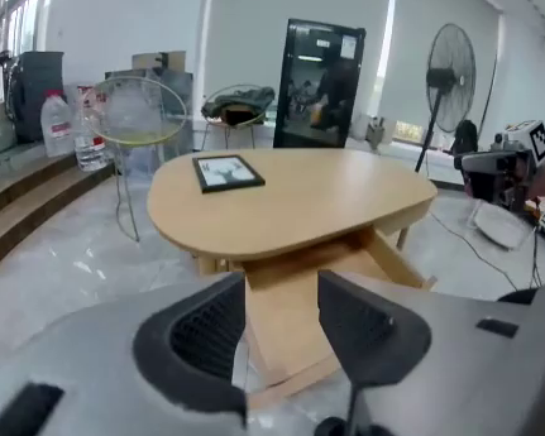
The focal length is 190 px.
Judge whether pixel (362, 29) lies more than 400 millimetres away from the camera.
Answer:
yes
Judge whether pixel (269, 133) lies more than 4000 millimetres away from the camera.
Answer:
no
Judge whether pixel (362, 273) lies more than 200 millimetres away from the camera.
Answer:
yes
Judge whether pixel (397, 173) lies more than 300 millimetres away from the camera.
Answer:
yes
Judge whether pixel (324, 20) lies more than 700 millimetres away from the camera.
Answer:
yes
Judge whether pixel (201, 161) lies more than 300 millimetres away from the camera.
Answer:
yes
